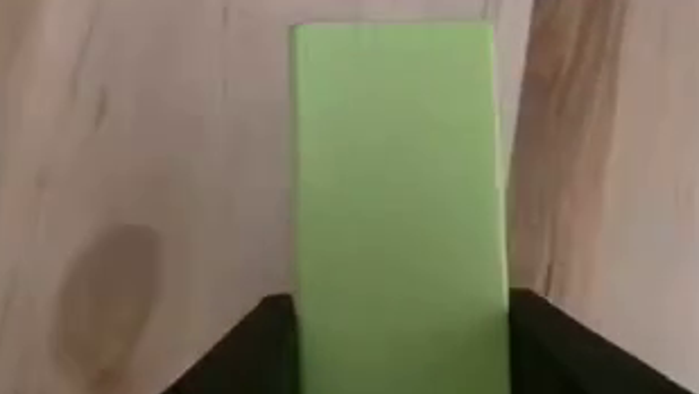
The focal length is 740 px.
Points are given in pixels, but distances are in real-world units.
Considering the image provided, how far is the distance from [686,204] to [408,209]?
6.0cm

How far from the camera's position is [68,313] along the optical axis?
0.422 ft

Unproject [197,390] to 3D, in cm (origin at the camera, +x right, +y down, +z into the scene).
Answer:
(-1.5, 2.0, 7.4)

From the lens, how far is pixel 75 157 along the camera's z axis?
13.2cm

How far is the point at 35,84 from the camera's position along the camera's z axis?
133mm

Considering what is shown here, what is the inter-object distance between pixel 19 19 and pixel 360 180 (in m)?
0.079

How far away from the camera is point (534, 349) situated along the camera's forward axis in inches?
3.40

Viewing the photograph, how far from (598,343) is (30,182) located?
100 millimetres

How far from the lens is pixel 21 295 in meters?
0.129

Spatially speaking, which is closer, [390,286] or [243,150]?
[390,286]

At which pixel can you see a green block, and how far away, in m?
[397, 243], 0.098 m

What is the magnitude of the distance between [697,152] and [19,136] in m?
0.122

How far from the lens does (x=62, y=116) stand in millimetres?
133

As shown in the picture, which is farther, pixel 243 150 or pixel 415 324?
pixel 243 150

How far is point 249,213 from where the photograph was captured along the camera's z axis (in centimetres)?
13.1

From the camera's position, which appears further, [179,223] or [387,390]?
[179,223]

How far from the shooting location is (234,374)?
7.8 centimetres

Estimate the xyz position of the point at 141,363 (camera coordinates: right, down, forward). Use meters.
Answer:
(-0.037, 0.029, 0.128)
